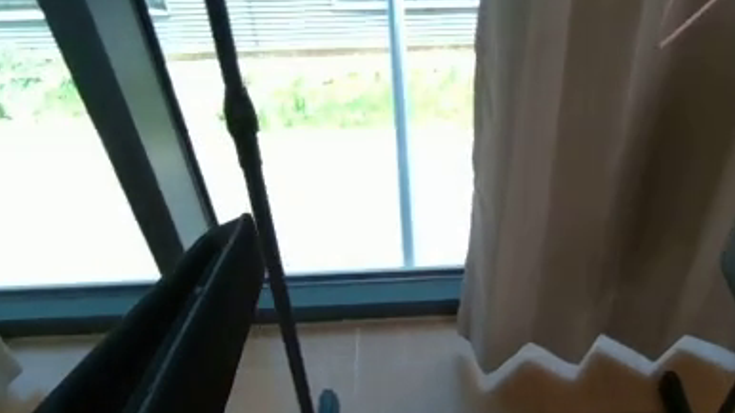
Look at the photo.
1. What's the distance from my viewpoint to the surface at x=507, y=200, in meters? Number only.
1.032
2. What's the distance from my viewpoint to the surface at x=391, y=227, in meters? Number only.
1.461
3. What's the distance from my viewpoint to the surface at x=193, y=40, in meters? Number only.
1.206
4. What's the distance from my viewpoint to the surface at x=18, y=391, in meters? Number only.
1.483
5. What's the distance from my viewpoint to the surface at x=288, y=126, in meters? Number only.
1.304
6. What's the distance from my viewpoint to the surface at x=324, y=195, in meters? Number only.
1.411
